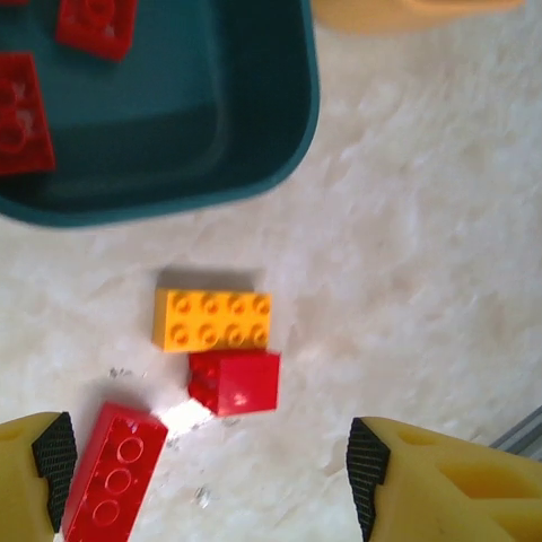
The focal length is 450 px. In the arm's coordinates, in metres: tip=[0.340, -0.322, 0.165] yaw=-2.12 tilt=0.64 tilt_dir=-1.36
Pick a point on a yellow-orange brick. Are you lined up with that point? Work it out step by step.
Yellow-orange brick: at (211, 320)
Going straight down, the gripper lands at: (71, 333)
Error right in the picture ≈ 0.069 m
Error up in the picture ≈ 0.006 m
Picture right, in the arm's axes = (cos(yaw), sin(yaw)) = (cos(-2.12), sin(-2.12)) = (-0.522, -0.853)
Picture up, in the arm's axes = (-sin(yaw), cos(yaw)) = (0.853, -0.522)
Move = error right · picture right + error up · picture up = 0.069 · (-0.522, -0.853) + 0.006 · (0.853, -0.522) = (-0.031, -0.062) m
Target = tip + move = (0.340, -0.322) + (-0.031, -0.062) = (0.309, -0.384) m
Length of the move = √((-0.031)² + (-0.062)²) = 0.069 m
Lined up (within 0.02 m)? 0.069 ≥ 0.02, so no
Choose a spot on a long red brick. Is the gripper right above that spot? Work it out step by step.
Long red brick: at (115, 471)
Going straight down, the gripper lands at: (71, 333)
Error right in the picture ≈ 0.017 m
Error up in the picture ≈ -0.066 m
Picture right, in the arm's axes = (cos(yaw), sin(yaw)) = (cos(-2.12), sin(-2.12)) = (-0.522, -0.853)
Picture up, in the arm's axes = (-sin(yaw), cos(yaw)) = (0.853, -0.522)
Move = error right · picture right + error up · picture up = 0.017 · (-0.522, -0.853) + (-0.066) · (0.853, -0.522) = (-0.065, 0.020) m
Target = tip + move = (0.340, -0.322) + (-0.065, 0.020) = (0.275, -0.302) m
Length of the move = √((-0.065)² + 0.020²) = 0.068 m
Lined up (within 0.02 m)? 0.068 ≥ 0.02, so no
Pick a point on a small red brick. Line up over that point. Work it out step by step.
Small red brick: at (236, 382)
Going straight down, the gripper lands at: (71, 333)
Error right in the picture ≈ 0.078 m
Error up in the picture ≈ -0.026 m
Picture right, in the arm's axes = (cos(yaw), sin(yaw)) = (cos(-2.12), sin(-2.12)) = (-0.522, -0.853)
Picture up, in the arm's axes = (-sin(yaw), cos(yaw)) = (0.853, -0.522)
Move = error right · picture right + error up · picture up = 0.078 · (-0.522, -0.853) + (-0.026) · (0.853, -0.522) = (-0.063, -0.053) m
Target = tip + move = (0.340, -0.322) + (-0.063, -0.053) = (0.277, -0.375) m
Length of the move = √((-0.063)² + (-0.053)²) = 0.082 m
Lined up before the move (within 0.02 m)? 0.082 ≥ 0.02, so no
